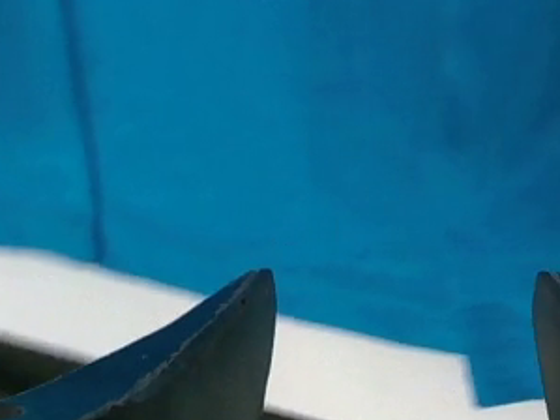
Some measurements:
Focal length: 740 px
Is the spot at pixel [383, 45] in front of the spot at pixel [68, 72], as seen from the camera? True or false?
true

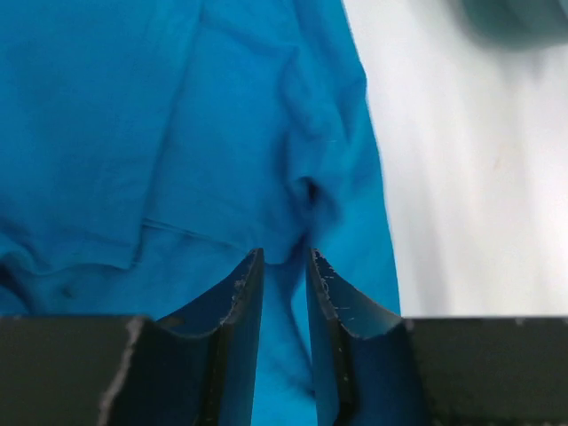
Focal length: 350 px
Is the spot at pixel [421, 190] in front of the spot at pixel [508, 382], as seen from the camera? True or false?
false

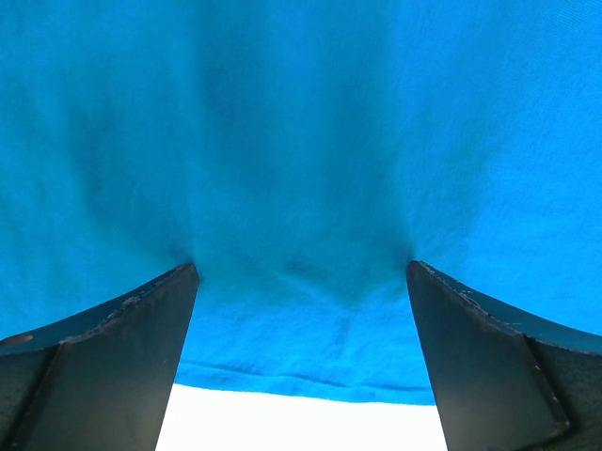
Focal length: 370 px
Is the spot at pixel [308, 172] in front of the spot at pixel [132, 426], as seen from the camera? True or false?
false

